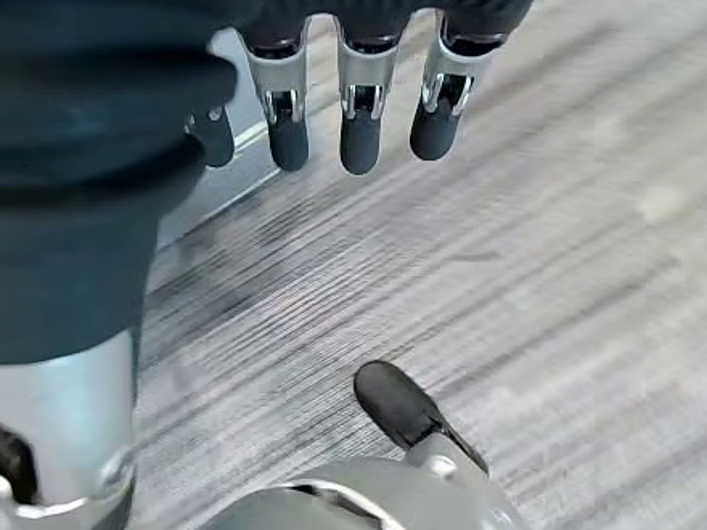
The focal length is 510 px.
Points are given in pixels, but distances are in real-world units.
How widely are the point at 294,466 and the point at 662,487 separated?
0.394 meters

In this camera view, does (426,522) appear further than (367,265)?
No

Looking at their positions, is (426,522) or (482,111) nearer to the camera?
(426,522)

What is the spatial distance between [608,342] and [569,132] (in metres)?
0.245

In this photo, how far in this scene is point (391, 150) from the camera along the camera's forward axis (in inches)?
24.51

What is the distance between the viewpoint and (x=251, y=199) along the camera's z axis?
2.018 feet

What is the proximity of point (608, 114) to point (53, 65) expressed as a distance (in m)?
0.679

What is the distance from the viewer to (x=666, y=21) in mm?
640

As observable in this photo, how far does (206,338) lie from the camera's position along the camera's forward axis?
587 millimetres

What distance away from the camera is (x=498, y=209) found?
0.605 meters

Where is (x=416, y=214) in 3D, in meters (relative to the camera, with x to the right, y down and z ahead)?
(0.074, -0.059, 0.606)

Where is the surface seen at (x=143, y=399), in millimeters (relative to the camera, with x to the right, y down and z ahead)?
(-249, 159, 578)

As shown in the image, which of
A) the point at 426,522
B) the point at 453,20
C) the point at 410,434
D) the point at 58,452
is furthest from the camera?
the point at 410,434

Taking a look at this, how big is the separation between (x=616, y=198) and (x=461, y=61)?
541 mm

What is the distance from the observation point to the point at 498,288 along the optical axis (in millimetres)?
589

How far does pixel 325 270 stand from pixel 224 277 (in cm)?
12.3

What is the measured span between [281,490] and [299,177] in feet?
1.540

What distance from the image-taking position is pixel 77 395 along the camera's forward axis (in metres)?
0.057

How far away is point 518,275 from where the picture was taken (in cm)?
59.2

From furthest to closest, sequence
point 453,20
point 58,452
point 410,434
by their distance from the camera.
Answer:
point 410,434
point 453,20
point 58,452

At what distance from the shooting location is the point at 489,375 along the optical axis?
0.574 m

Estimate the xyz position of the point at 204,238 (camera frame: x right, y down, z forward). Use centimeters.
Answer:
(-18.2, -3.3, 60.9)
